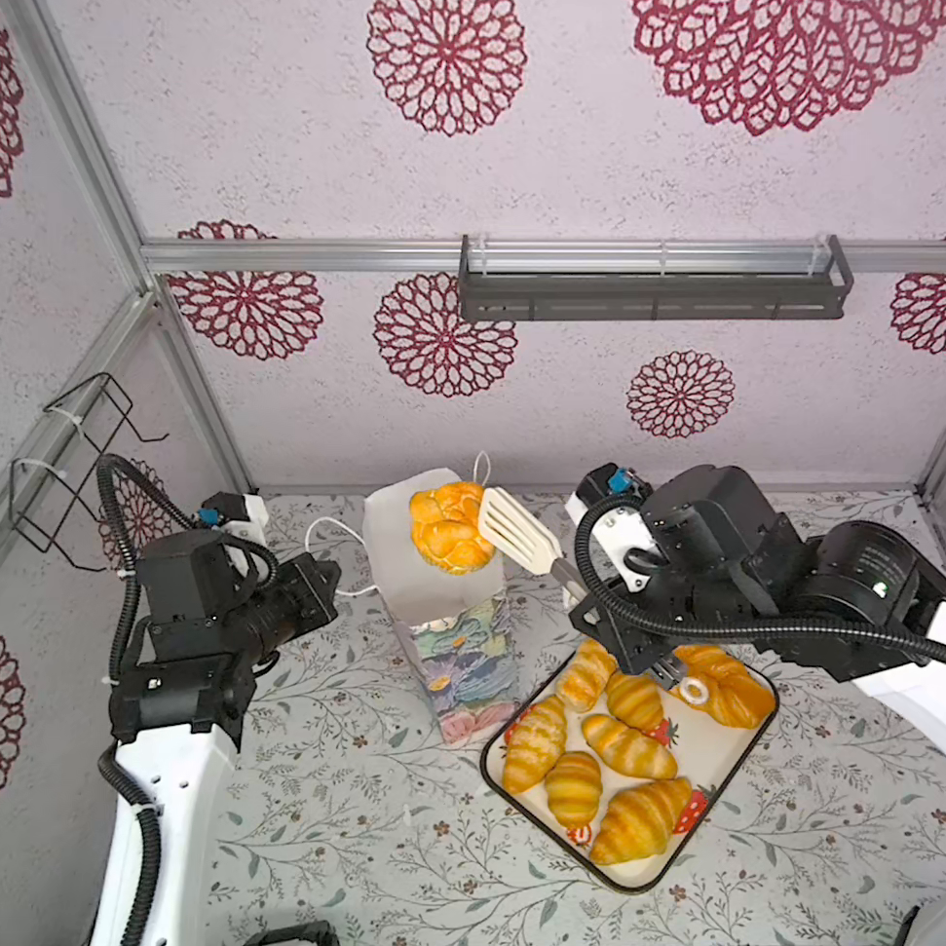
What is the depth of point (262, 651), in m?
0.620
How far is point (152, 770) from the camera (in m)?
0.467
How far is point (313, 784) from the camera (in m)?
0.914
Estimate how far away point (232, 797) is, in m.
0.903
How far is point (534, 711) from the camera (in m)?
0.952
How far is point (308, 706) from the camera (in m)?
0.984
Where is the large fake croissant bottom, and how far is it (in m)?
(638, 823), 0.830 m
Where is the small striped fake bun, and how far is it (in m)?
(574, 777), 0.873 m
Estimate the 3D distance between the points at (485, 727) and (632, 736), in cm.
19.4
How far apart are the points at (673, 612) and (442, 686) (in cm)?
41.6
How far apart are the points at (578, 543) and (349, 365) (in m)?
0.754
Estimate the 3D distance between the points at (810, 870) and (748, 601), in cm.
57.5
